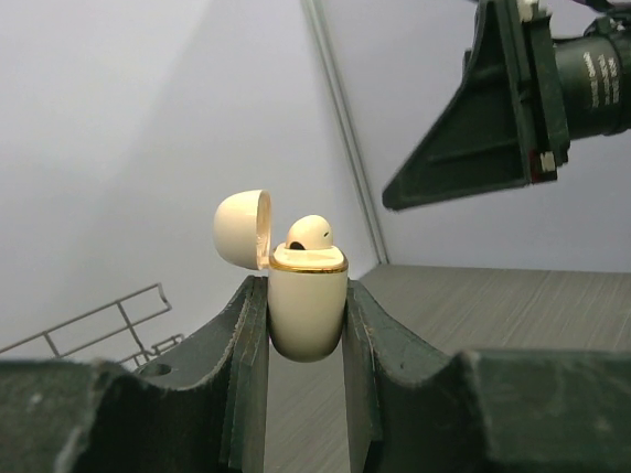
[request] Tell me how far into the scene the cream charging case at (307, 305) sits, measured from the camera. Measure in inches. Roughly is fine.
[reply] 4
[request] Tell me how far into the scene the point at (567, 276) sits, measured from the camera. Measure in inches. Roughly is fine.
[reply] 30
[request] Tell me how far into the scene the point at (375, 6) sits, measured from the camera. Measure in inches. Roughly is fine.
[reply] 35
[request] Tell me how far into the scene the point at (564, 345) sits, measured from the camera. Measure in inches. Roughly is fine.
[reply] 23
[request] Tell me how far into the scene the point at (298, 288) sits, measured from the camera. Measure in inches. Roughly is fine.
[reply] 4
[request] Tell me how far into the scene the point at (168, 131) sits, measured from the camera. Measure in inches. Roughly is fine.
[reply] 30
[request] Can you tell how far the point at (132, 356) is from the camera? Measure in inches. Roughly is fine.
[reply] 27
